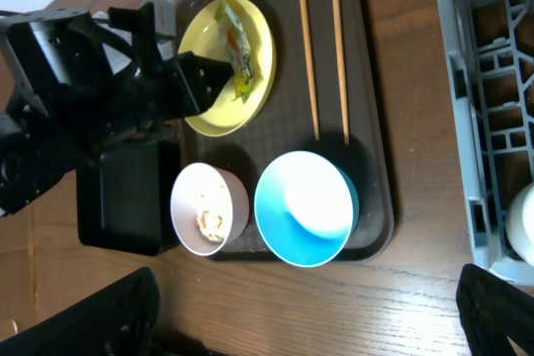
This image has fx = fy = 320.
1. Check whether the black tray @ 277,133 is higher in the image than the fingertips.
Yes.
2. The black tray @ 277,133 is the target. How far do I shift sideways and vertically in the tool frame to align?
Shift 0.032 m left and 0.048 m down.
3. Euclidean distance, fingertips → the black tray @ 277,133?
0.321 m away.
